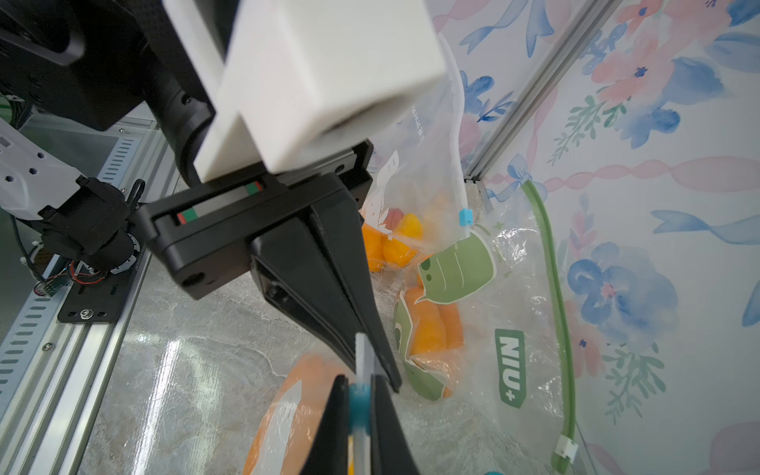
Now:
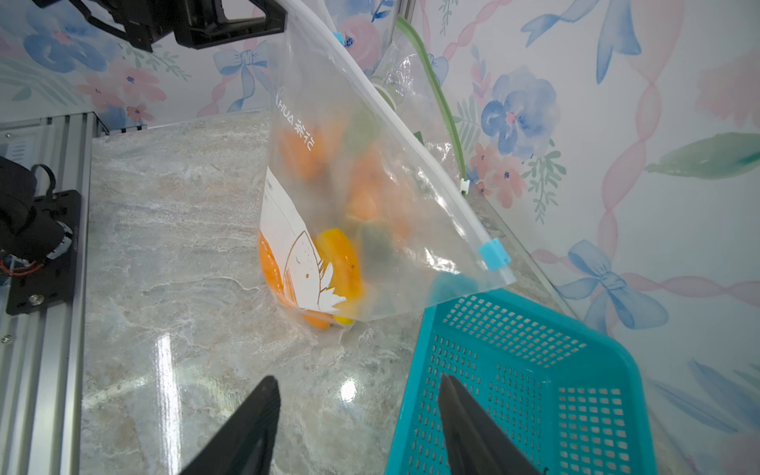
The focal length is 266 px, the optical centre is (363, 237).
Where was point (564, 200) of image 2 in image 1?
[653, 418]
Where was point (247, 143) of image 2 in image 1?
hidden
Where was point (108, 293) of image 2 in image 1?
[149, 329]
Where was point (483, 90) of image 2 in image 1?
[582, 244]
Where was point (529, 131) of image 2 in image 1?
[627, 317]
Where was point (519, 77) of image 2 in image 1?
[633, 257]
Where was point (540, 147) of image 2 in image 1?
[637, 342]
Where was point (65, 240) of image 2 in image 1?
[131, 258]
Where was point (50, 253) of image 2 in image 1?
[114, 268]
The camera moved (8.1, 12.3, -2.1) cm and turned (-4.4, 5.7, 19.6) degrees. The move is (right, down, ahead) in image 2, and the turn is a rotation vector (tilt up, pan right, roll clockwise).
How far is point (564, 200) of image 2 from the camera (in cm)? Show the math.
In image 1: (653, 418)
Lens distortion: small, but non-square pixels can throw off triangulation
Estimated depth ~ 45.7 cm
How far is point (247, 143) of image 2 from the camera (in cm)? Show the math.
In image 1: hidden, so can't triangulate
Estimated depth ~ 57.6 cm
